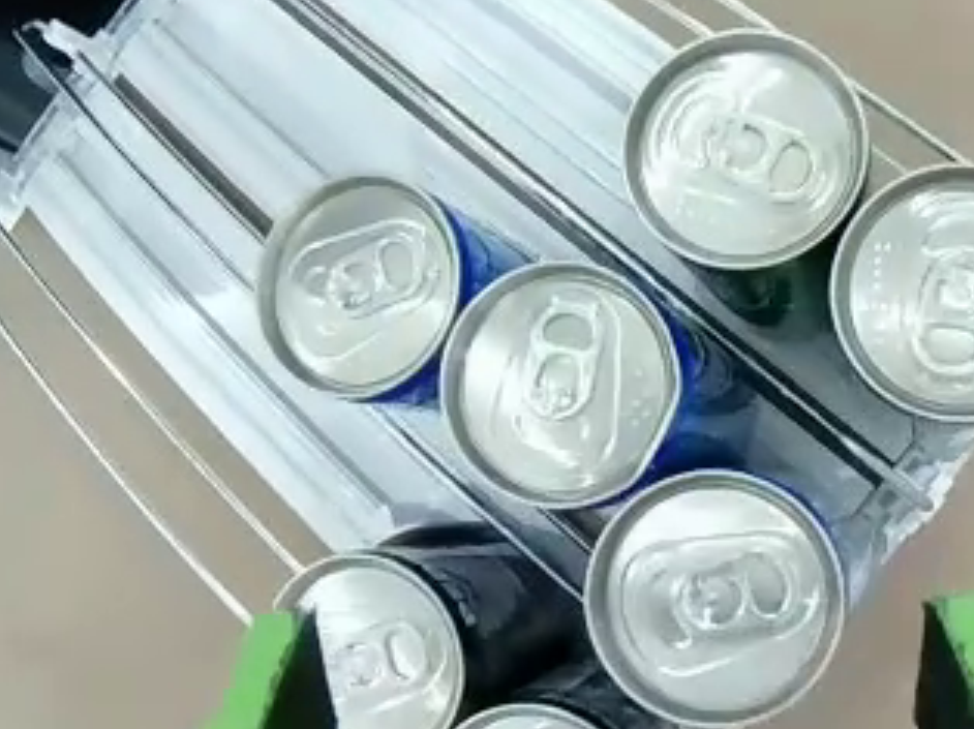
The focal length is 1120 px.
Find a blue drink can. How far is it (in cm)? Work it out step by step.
Position in the image: (367, 274)
Endpoints: (306, 384), (429, 197)
Size in pixels = √((429 - 306)² + (384 - 197)²) = 224 px
Actual size ≈ 5.1 cm
Depth = focal length × actual size / size in pixels = 1120 × 5.1 / 224 = 25.5 cm
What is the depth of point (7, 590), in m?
0.415
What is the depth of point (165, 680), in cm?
39.1
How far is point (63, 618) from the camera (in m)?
0.406
